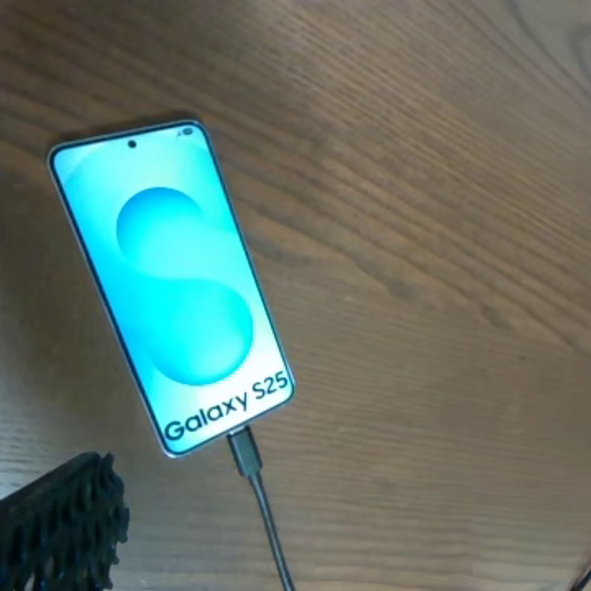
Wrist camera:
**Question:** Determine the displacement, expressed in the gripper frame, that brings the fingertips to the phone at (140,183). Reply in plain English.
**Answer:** The fingertips need to go 4.1 in left, 0.5 in up and 6.5 in forward.

